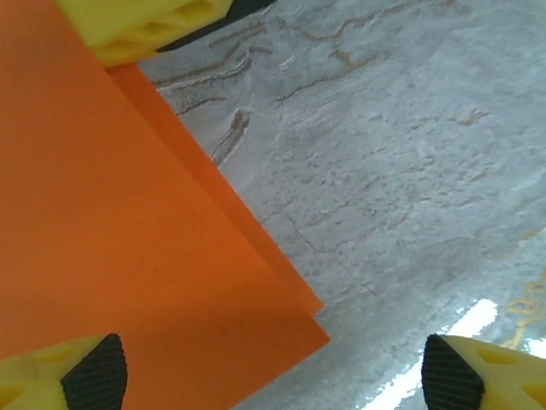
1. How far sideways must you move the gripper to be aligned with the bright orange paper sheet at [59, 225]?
5.7 cm to the left
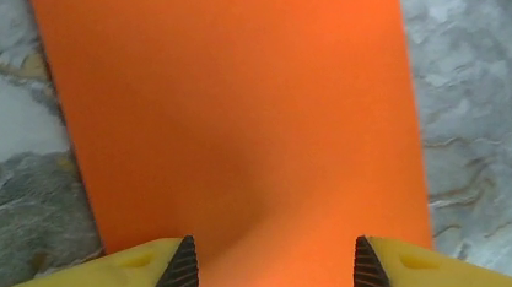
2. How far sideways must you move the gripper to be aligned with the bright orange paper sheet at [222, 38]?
1.1 cm to the left
